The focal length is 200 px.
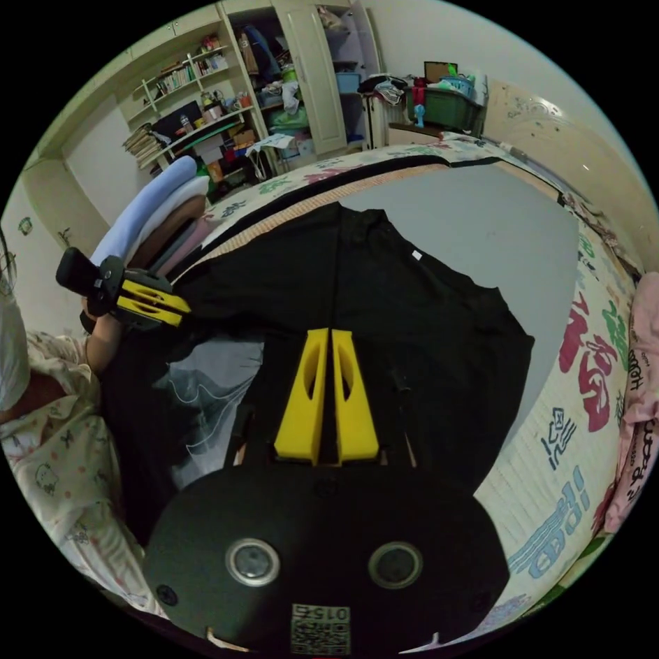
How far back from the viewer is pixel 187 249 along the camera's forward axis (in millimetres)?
571

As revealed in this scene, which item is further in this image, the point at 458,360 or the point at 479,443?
the point at 458,360

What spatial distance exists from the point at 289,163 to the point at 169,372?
3482 mm

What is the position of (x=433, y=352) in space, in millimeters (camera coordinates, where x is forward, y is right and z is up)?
(251, 144, -31)

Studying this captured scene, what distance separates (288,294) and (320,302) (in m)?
0.064

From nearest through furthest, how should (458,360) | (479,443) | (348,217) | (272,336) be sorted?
(479,443) < (458,360) < (272,336) < (348,217)

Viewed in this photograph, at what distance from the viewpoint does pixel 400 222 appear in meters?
0.423

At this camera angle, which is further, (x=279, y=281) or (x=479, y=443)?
(x=279, y=281)

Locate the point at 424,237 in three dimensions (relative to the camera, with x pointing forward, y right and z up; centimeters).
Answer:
(38.5, 21.0, 20.6)

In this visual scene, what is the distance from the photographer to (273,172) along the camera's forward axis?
244.3cm

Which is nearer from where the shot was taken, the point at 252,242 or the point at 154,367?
the point at 154,367

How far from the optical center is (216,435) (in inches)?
9.78

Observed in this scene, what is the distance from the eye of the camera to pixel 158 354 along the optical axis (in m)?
0.344

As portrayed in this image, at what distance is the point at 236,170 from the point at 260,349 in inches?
156.05

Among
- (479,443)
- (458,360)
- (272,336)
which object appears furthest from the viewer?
(272,336)

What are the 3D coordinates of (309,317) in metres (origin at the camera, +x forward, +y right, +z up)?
(0.314, -0.031, 0.019)

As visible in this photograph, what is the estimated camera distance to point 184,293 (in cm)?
41.0

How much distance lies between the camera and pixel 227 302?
0.361 meters

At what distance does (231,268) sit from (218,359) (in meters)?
0.220

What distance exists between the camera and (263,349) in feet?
0.990

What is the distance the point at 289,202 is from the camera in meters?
0.561

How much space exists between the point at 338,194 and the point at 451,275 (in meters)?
0.447

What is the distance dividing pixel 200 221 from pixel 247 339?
0.595m
